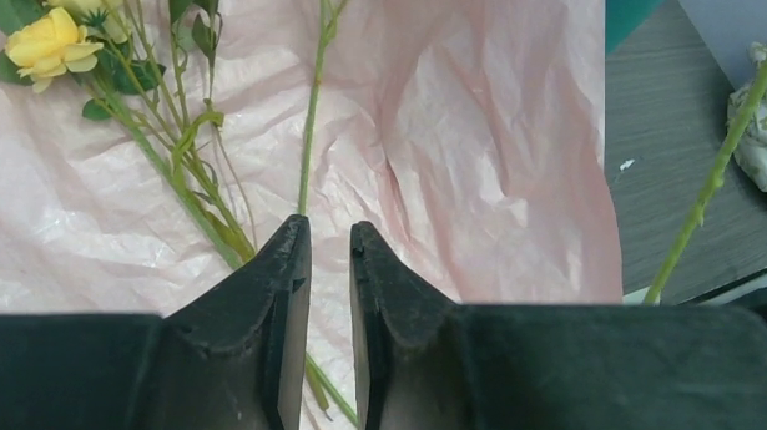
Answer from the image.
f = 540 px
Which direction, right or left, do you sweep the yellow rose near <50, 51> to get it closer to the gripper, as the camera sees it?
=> Right
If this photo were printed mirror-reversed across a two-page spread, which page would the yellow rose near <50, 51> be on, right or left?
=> Right
